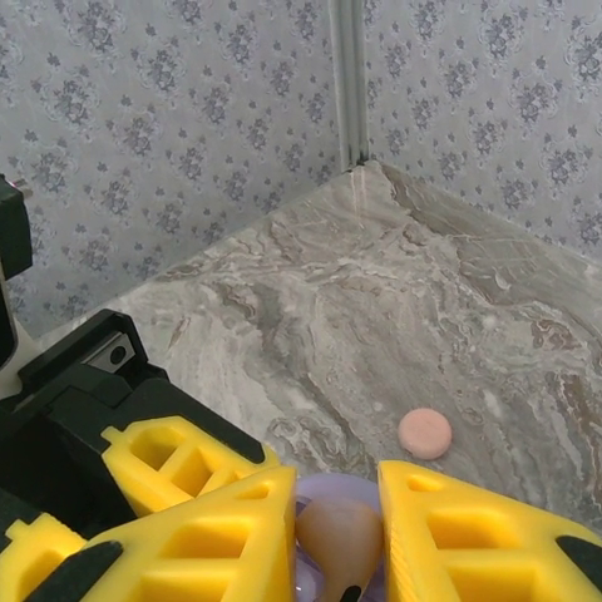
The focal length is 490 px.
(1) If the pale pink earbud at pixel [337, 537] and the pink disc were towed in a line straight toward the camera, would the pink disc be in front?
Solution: no
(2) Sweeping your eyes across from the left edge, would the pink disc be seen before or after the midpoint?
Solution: after
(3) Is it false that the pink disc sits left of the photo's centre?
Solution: yes
